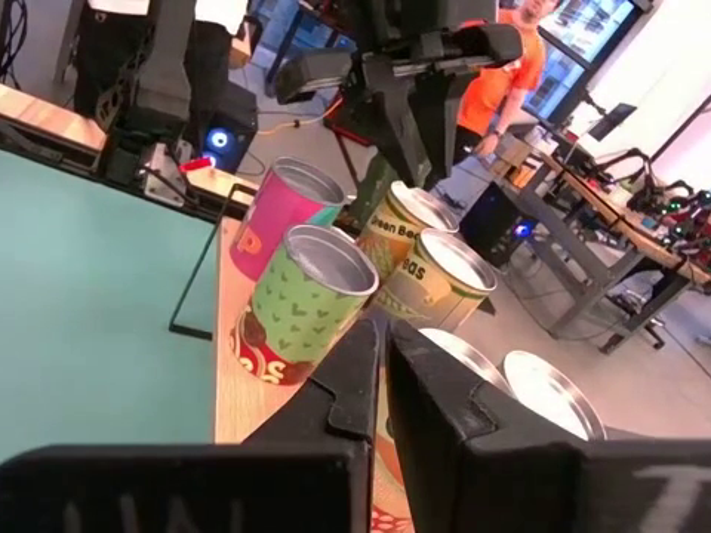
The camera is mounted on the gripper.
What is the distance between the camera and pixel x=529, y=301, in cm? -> Roughly 359.2cm
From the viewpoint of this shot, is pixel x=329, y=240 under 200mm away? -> No
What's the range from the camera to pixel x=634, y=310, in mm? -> Roughly 3658mm
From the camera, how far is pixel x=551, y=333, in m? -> Roughly 3.340m
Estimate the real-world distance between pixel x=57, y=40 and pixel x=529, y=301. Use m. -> Roughly 3.304m
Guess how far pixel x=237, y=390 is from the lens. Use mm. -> Roughly 286mm
